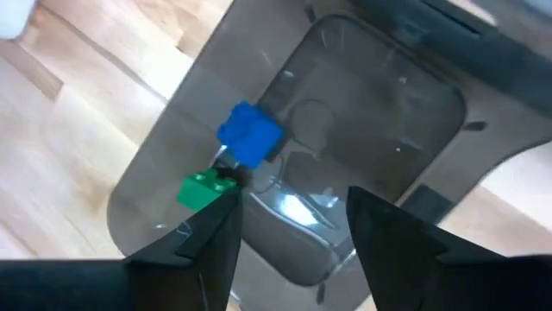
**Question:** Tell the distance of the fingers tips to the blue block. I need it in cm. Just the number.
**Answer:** 9.0

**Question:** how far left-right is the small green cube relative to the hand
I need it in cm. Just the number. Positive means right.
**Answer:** -5.8

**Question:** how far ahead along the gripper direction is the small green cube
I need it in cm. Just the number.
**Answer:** 7.1

